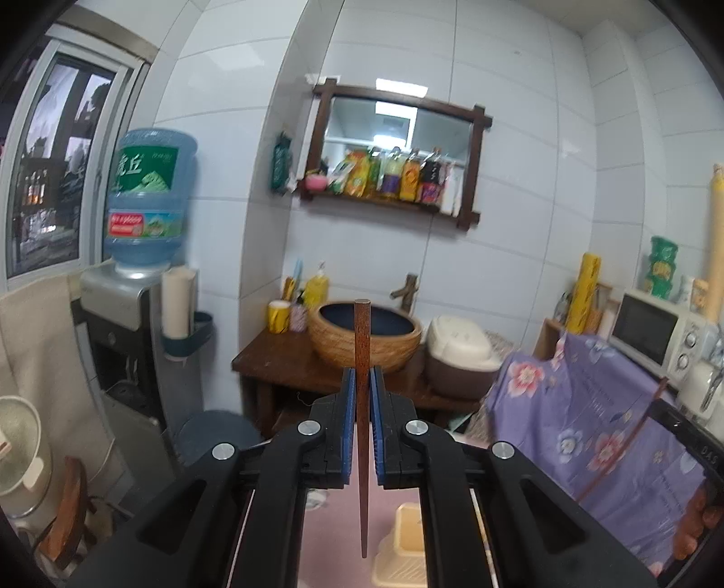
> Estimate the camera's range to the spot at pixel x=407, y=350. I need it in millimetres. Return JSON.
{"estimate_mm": 843}
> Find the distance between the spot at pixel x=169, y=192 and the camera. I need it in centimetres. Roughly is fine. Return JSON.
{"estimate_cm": 56}
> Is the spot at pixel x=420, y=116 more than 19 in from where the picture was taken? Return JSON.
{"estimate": true}
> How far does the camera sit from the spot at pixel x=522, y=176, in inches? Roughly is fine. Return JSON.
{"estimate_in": 40}
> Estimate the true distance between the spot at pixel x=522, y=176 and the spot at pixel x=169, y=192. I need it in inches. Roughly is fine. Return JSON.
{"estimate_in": 54}
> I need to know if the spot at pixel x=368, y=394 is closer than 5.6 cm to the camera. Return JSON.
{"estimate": false}
